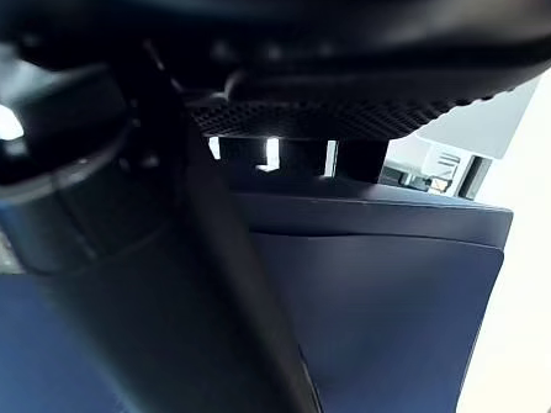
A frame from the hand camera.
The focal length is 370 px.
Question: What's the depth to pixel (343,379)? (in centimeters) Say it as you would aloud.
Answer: ten centimetres

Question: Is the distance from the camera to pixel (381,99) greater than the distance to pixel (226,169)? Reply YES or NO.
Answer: NO

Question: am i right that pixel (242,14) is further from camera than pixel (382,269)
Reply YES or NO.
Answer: NO

